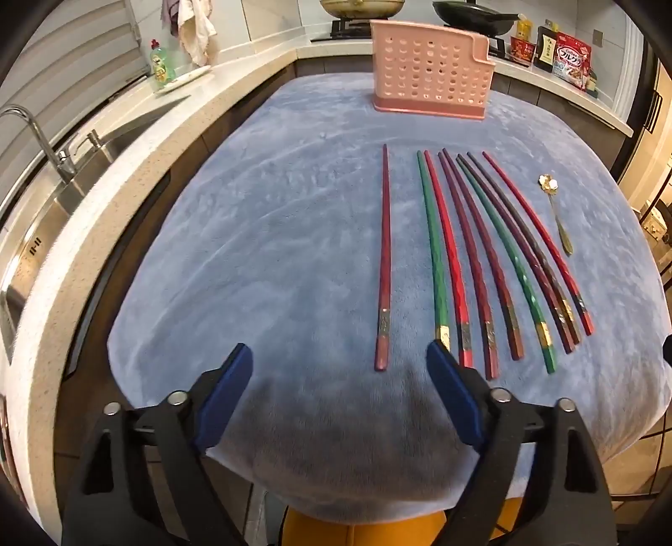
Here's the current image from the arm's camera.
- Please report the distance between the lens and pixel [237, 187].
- 25.3 centimetres
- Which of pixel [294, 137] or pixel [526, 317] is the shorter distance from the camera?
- Pixel [526, 317]
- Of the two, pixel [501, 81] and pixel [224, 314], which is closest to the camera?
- Pixel [224, 314]
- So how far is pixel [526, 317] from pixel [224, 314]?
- 22.7 centimetres
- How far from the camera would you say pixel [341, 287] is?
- 18.2 centimetres
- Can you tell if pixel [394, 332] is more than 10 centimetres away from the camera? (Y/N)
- Y
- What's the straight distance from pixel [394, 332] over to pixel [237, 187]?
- 21.4 centimetres
